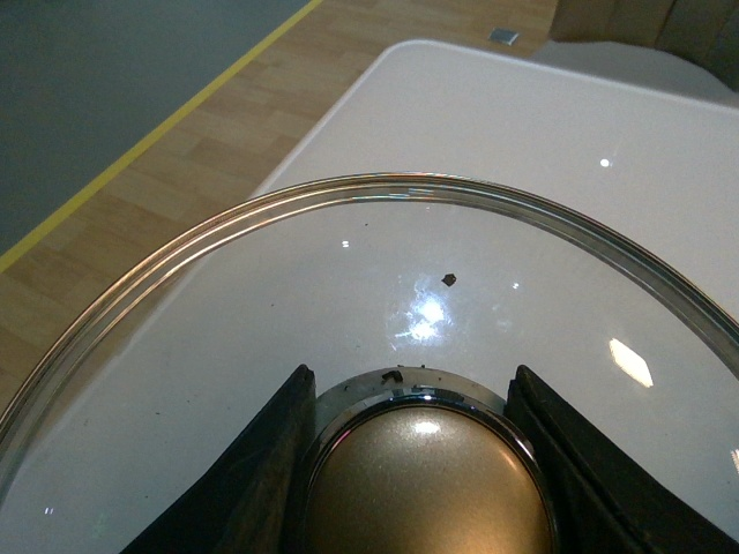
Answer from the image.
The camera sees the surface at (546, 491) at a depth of 3.1 in.
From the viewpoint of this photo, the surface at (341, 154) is 16.9 in away.
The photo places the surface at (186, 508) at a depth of 2.4 in.
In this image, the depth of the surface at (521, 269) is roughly 7.1 in.
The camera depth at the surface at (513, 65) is 20.1 in.
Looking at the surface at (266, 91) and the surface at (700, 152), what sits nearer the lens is the surface at (700, 152).
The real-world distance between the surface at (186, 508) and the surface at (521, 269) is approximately 5.9 in.
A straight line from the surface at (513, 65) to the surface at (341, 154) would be 9.4 in long.
